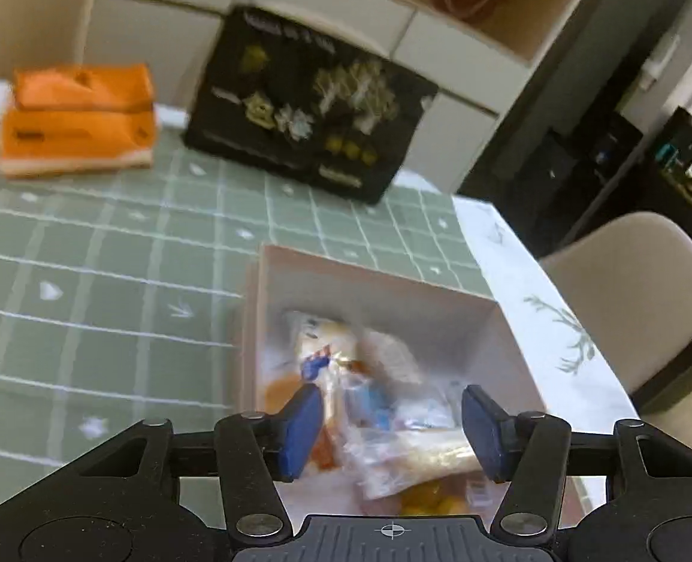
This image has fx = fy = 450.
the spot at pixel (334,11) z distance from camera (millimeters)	1002
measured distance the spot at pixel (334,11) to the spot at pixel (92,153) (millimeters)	898
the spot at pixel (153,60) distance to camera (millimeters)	988
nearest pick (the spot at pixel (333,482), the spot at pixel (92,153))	spot at pixel (333,482)
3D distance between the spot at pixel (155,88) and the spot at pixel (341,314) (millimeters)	1023
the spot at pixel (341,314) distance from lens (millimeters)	330
